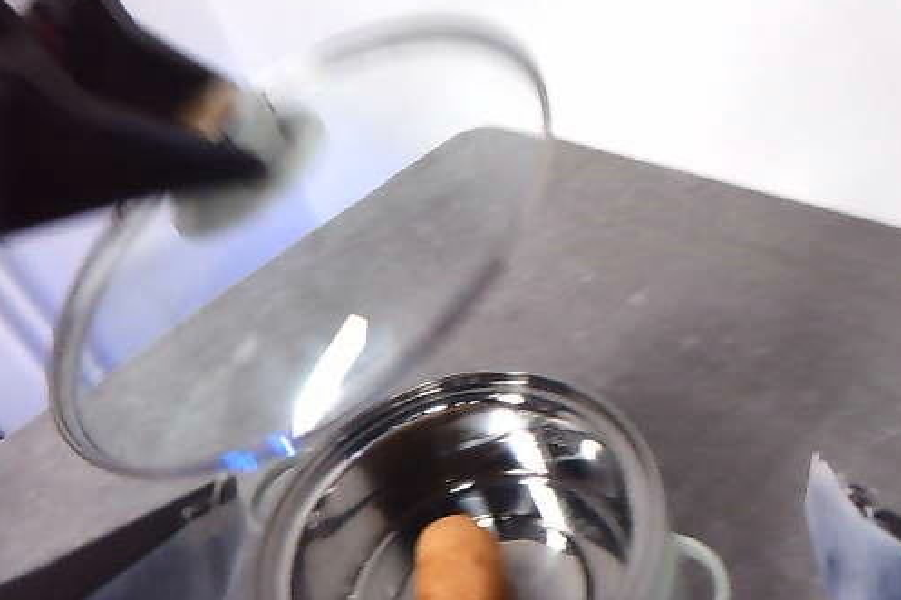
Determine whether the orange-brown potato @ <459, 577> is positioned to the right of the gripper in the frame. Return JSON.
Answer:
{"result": false}
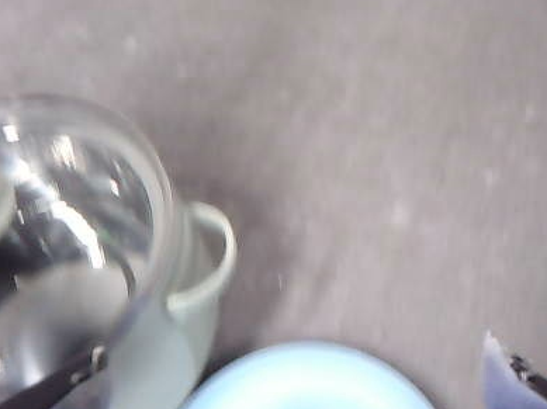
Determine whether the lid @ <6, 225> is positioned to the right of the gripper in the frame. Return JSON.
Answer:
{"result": false}
